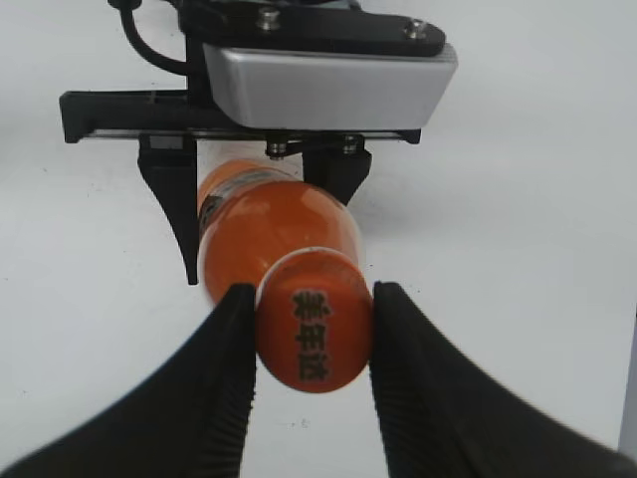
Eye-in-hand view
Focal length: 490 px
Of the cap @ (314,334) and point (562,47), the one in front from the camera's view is the cap @ (314,334).
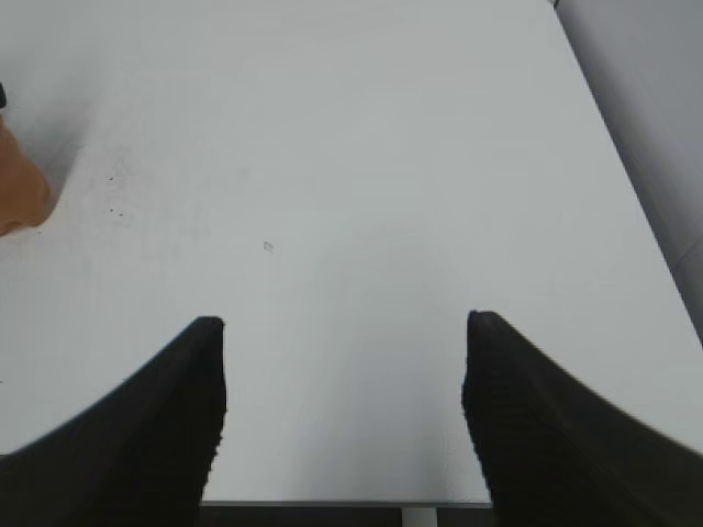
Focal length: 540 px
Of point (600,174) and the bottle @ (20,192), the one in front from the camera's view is the bottle @ (20,192).
